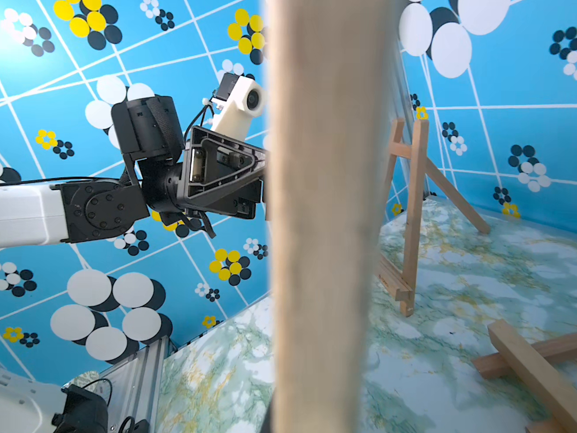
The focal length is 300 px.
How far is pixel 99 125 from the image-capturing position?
576 millimetres

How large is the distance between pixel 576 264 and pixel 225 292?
0.649 m

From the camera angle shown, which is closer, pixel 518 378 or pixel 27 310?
pixel 518 378

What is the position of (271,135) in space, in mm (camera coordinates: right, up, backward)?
(-3, 14, -54)

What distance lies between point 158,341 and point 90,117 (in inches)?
18.26

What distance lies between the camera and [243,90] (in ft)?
1.079

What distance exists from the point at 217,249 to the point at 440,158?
55.9cm

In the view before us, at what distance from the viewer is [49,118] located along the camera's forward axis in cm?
55.1

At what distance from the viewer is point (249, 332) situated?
0.570m

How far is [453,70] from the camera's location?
57.9 centimetres

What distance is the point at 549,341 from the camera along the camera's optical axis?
0.325m

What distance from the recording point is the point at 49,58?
0.534 meters

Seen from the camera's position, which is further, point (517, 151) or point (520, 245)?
point (517, 151)

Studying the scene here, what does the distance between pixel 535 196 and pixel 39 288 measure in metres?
0.966

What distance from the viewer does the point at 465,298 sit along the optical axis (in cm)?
43.8

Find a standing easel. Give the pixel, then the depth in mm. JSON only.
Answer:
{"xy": [413, 211], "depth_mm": 434}

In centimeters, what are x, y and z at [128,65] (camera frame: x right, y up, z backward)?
(-30.0, 26.5, -56.5)

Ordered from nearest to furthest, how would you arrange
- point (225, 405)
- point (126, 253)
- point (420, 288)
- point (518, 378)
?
point (518, 378)
point (225, 405)
point (420, 288)
point (126, 253)
